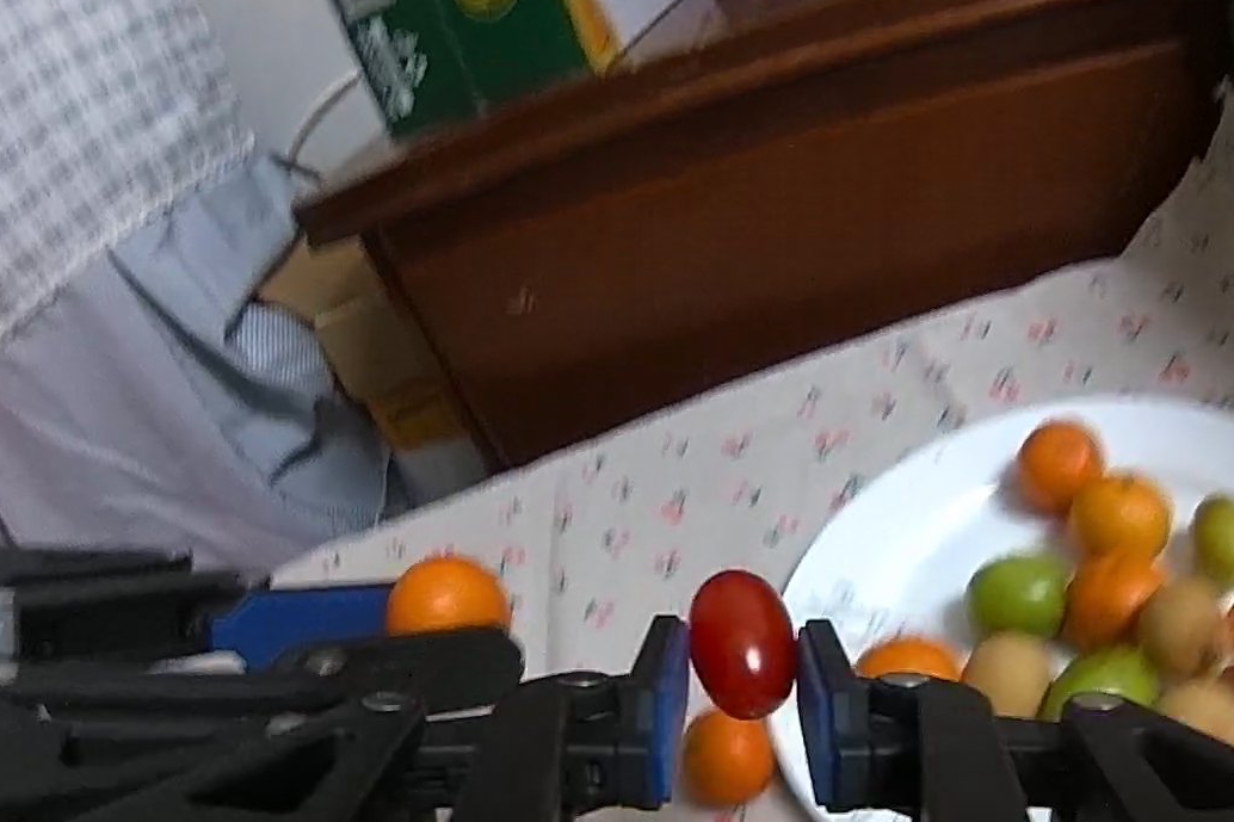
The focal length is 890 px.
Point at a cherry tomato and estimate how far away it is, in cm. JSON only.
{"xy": [738, 620], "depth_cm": 14.1}
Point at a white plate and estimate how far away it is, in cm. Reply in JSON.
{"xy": [890, 567], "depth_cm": 30.6}
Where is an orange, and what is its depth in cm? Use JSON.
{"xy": [439, 594], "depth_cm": 18.3}
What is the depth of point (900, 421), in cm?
37.9
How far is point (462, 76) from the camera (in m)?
0.37
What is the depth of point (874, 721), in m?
0.10
